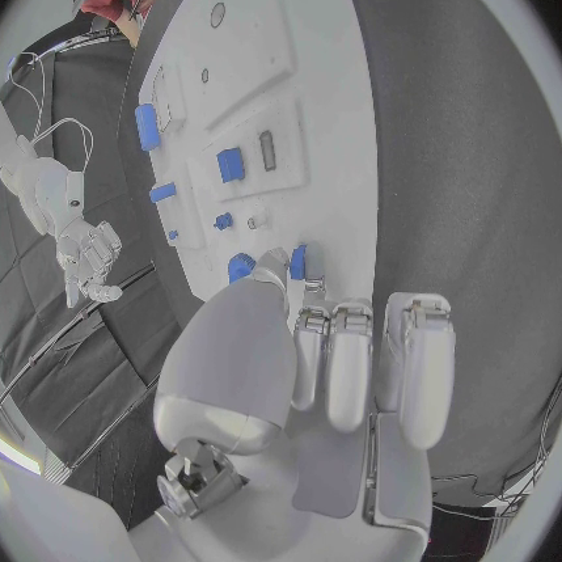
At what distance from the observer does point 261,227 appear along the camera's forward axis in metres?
0.172

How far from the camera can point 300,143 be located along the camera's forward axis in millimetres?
112

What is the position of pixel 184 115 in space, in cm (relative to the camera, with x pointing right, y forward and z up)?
(-12.0, 16.4, 16.7)

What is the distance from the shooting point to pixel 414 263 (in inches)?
4.05

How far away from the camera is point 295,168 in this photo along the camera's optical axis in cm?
11.9

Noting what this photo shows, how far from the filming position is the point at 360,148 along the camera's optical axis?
93mm

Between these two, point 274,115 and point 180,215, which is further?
point 180,215

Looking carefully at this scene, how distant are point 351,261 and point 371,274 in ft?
0.057

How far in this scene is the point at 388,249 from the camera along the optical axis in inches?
4.40

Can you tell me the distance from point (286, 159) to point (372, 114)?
0.065 metres

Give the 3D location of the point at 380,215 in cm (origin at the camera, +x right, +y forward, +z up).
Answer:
(6.8, 10.7, 3.6)

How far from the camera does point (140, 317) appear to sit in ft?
3.016

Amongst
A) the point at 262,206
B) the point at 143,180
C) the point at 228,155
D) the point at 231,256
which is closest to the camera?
the point at 228,155

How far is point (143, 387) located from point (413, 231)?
145.5cm

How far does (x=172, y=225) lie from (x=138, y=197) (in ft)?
1.192

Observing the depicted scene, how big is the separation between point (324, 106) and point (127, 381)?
1.396 metres

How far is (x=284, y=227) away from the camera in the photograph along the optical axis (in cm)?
15.6

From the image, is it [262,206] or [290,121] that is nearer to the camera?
[290,121]

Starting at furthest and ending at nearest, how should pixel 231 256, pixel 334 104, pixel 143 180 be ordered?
pixel 143 180 > pixel 231 256 > pixel 334 104

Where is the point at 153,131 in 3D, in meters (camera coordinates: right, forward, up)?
(-0.204, 0.202, 0.196)

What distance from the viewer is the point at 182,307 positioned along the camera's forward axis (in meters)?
0.526

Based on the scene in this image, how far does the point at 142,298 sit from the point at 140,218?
2.029 feet

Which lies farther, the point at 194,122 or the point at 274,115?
the point at 194,122
